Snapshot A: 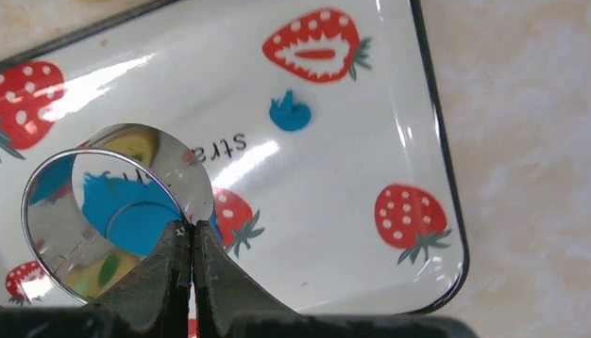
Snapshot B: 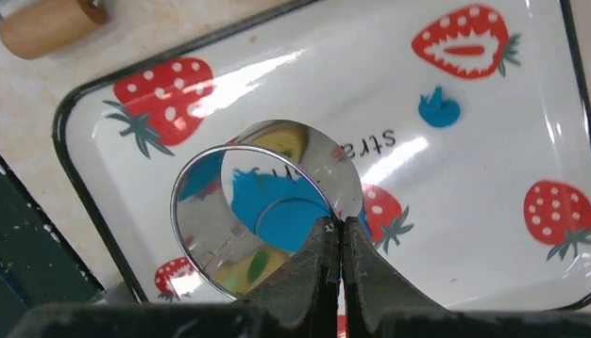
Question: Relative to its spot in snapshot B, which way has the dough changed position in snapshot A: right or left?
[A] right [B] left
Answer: [B]

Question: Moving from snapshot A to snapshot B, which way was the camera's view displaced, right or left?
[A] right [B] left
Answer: [B]

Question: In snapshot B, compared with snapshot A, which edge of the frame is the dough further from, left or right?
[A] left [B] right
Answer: [A]

